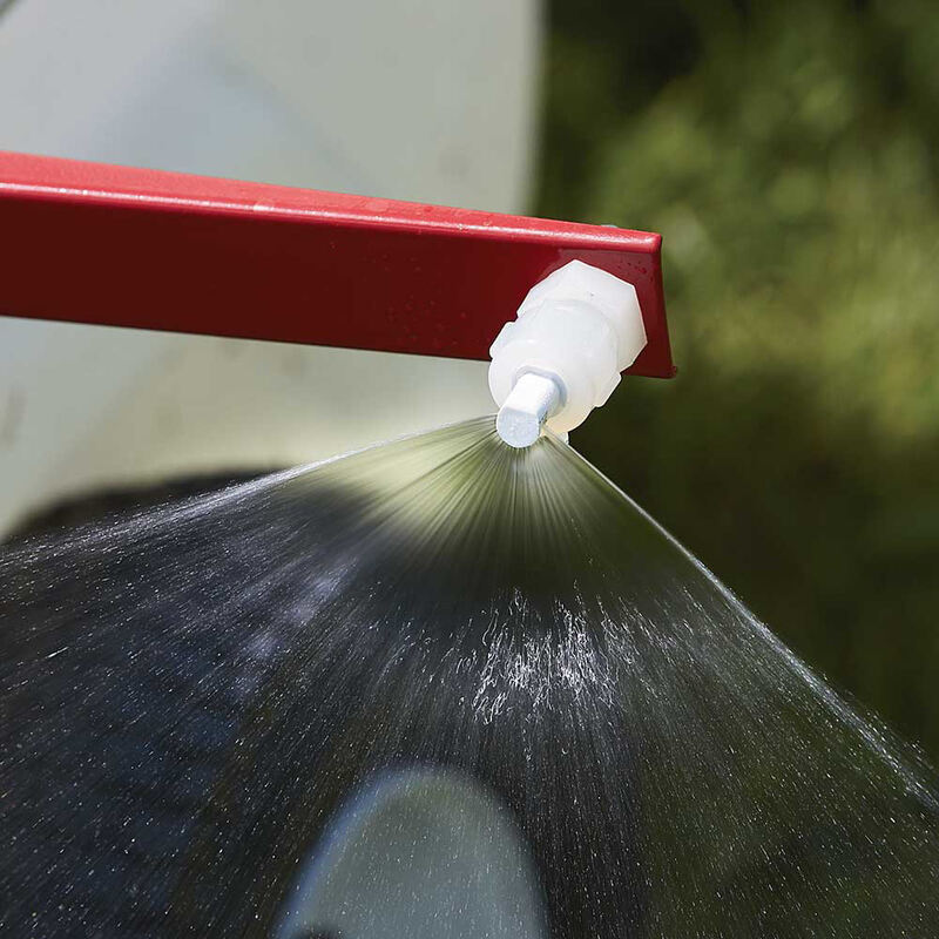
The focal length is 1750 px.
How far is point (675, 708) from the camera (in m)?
0.446
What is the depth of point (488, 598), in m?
0.426
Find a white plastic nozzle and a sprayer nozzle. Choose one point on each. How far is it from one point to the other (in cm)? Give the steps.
White plastic nozzle: pixel (562, 352), depth ~ 34.7 cm
Sprayer nozzle: pixel (527, 410), depth ~ 33.5 cm
Difference across the image ~ 1.4 cm
Depth difference = 34.7 - 33.5 = 1.2 cm
Distance = sqrt(difference across the image**2 + depth difference**2) = sqrt(1.4**2 + 1.2**2) = 1.8 cm
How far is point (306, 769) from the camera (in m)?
0.462
